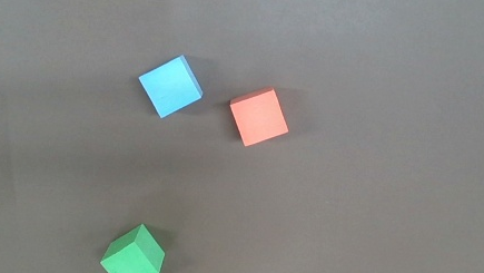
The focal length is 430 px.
### In a mirrored copy of this image, which would be further right, the orange cube seen at 257,111 or the blue block seen at 170,86?
the blue block

### Suppose the orange cube seen at 257,111 stays put and the green cube seen at 134,256 gets nudged toward it. Seen from the camera, does the green cube seen at 134,256 slide left or right?
right

### If we cropped this photo down to only its left half, would the green cube seen at 134,256 still be in it?
yes

